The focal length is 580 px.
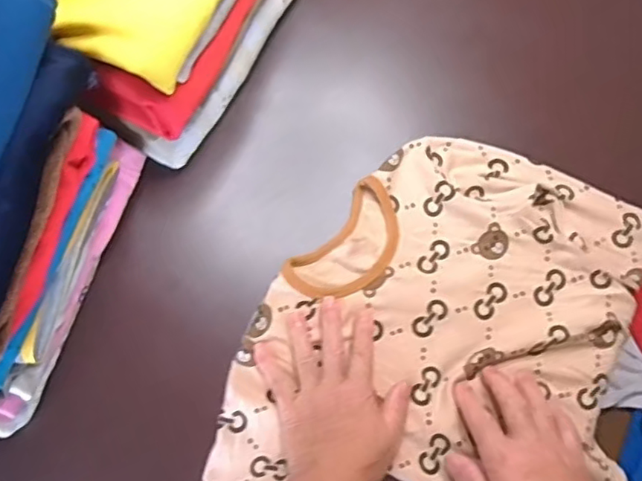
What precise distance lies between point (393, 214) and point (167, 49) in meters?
0.29

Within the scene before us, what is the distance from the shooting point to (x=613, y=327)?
2.051 ft

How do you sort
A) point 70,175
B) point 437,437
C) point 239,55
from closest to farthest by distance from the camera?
1. point 70,175
2. point 437,437
3. point 239,55

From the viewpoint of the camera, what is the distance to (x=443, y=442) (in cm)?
57.0

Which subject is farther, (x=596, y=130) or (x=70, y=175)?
(x=596, y=130)

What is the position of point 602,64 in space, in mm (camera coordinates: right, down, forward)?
(345, -219, 779)

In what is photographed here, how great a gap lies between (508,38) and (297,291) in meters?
0.46

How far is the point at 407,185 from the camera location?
2.129 ft

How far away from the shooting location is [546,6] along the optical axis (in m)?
0.80

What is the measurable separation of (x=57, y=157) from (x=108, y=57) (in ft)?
0.31

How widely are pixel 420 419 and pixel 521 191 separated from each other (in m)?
0.26

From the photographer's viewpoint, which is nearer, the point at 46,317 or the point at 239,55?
the point at 46,317

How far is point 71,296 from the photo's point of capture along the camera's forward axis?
0.55 meters

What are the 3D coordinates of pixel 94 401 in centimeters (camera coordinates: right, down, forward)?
(-24.9, 17.6, 60.8)

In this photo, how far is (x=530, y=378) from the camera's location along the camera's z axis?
0.60 m

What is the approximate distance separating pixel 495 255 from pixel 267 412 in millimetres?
290

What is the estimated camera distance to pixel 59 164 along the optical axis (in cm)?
45.2

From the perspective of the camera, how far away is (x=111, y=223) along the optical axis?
0.58 meters

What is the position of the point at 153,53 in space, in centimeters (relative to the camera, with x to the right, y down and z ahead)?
(-14.4, -15.9, 48.5)

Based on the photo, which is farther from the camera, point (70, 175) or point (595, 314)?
point (595, 314)

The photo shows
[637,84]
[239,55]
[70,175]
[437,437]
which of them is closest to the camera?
[70,175]

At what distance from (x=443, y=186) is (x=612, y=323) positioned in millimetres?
216

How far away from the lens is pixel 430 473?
1.863ft
